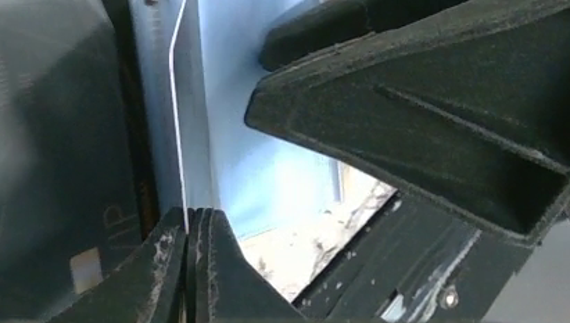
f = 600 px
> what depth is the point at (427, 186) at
Looks like 163 millimetres.
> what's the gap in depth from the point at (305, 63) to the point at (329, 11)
Roughly 26 millimetres farther from the camera.
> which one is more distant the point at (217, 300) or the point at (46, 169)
That's the point at (46, 169).
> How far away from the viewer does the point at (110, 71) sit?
The point at (110, 71) sits about 151 millimetres away.
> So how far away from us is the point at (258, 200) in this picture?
I'd say 201 millimetres.
